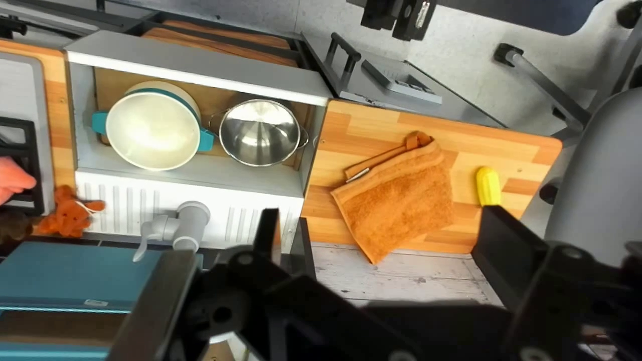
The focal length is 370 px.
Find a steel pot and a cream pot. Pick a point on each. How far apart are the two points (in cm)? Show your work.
Steel pot: at (259, 133), depth ≈ 59.3 cm
Cream pot: at (153, 130), depth ≈ 56.7 cm
Gap in the image plane ≈ 15.9 cm
Depth gap = 59.3 − 56.7 = 2.6 cm
Straight-line distance = √(gap in the image plane² + depth gap²) = √(15.9² + 2.6²) = 16.1 cm
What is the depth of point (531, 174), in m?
0.62
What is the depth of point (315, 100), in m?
0.52
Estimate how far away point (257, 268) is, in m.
0.11
